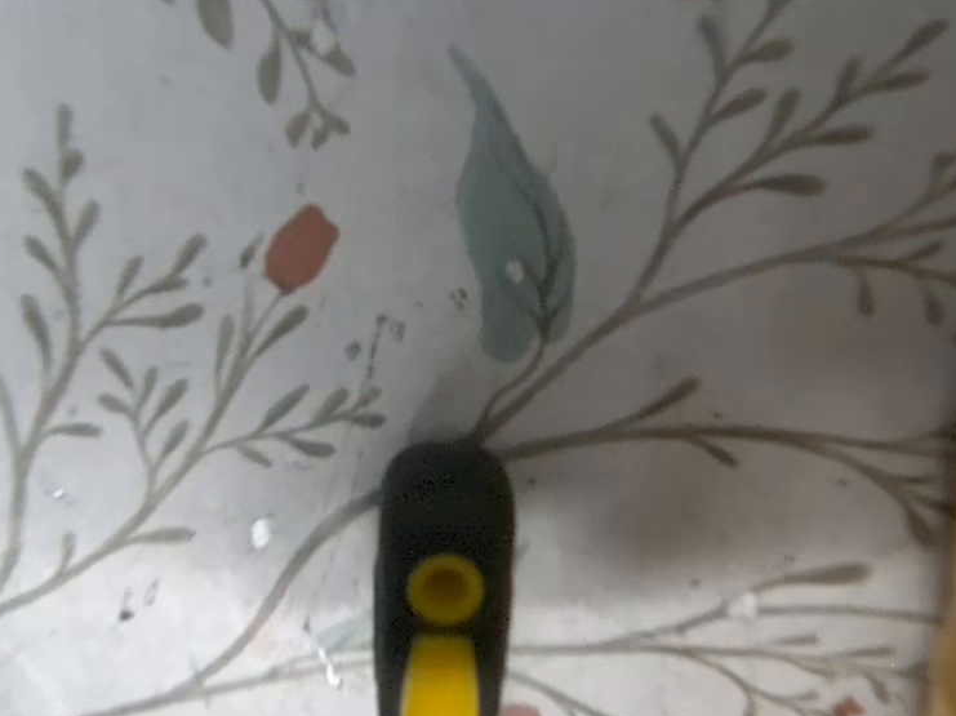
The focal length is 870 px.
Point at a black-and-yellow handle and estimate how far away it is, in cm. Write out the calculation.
Location: (444, 490)
Endpoints: (376, 679), (501, 686)
Apparent size = sqrt((501 - 376)^2 + (686 - 679)^2) = 125 px
Actual size: about 1.4 cm
Distance from the camera = focal length * actual size / apparent size = 870 * 1.4 / 125 = 9.7 cm
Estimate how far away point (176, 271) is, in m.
0.100
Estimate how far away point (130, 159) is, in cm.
9.6
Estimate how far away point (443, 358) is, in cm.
10.3
